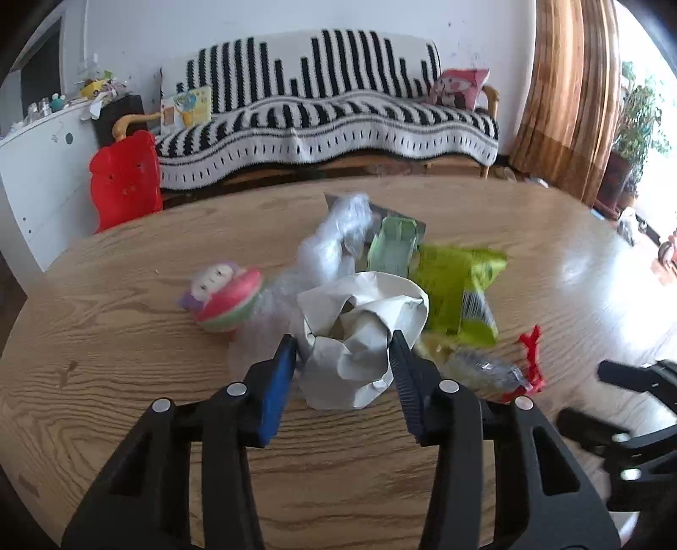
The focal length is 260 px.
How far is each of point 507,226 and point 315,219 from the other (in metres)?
0.25

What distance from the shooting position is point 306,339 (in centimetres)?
11.2

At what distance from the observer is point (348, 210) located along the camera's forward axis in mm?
181

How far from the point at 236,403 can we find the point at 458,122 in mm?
1130

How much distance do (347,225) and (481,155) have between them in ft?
3.55

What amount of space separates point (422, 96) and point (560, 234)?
1295mm

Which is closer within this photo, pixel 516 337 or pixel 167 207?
pixel 516 337

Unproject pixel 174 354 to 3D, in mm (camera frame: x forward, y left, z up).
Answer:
(167, 129, -63)

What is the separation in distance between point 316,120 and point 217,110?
0.66 meters

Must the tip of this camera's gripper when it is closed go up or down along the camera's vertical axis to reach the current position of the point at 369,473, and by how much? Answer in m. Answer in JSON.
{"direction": "down", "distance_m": 0.076}

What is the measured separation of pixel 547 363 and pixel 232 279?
0.25 m

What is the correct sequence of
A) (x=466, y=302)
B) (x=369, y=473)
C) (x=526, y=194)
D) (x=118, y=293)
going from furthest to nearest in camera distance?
(x=526, y=194) → (x=118, y=293) → (x=466, y=302) → (x=369, y=473)

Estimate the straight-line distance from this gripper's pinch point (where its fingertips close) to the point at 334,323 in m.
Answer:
0.02

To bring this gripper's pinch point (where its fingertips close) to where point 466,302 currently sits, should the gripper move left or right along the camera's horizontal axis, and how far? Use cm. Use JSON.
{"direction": "right", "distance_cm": 8.0}

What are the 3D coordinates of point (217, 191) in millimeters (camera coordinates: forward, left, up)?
(839, 440, 301)

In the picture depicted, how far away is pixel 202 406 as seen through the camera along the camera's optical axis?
0.229ft

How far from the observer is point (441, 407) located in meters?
0.07

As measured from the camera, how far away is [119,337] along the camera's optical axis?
17.4 centimetres

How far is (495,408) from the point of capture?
6.7 centimetres

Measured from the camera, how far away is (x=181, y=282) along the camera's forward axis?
226 millimetres

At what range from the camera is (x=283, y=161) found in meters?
0.81

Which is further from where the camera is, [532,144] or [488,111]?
[532,144]

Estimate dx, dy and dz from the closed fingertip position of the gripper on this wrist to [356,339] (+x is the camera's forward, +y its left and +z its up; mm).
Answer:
(-22, -8, 7)

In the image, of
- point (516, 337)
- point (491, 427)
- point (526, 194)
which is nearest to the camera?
point (491, 427)

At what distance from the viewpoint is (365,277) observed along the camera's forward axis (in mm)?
136

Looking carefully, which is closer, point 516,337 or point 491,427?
point 491,427

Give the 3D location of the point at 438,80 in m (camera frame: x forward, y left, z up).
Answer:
(0.981, -0.508, 0.992)
